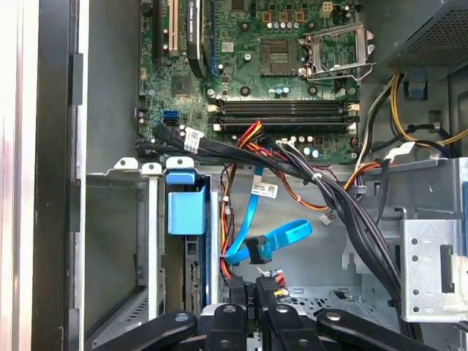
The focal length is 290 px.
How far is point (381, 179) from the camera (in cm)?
24.6
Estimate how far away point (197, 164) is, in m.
0.325
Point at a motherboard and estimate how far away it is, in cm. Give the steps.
Position in the image: (227, 65)
Edge pixels: (140, 82), (357, 82)
Size in the image = 357 − 140 = 217 px
Physical size ≈ 24.3 cm
Depth = focal length × physical size / size in the image = 290 × 24.3 / 217 = 32.5 cm
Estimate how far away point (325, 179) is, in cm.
25.8
